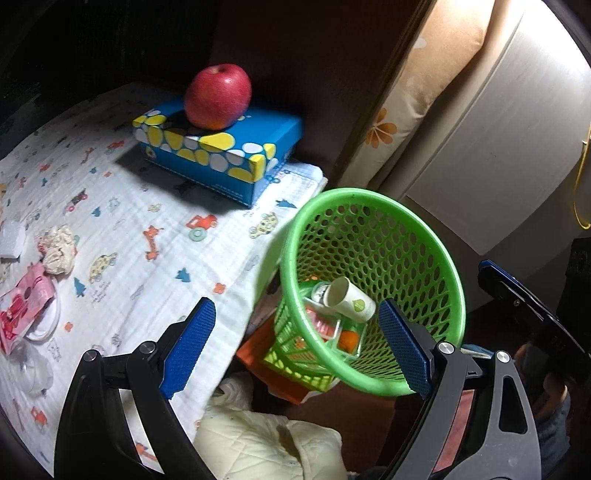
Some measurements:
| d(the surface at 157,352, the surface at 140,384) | 0.7 inches |
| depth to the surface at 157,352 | 2.5 inches |
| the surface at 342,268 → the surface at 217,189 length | 10.7 inches |
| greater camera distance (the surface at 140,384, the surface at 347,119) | The surface at 347,119 |
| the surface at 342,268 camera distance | 17.0 inches |
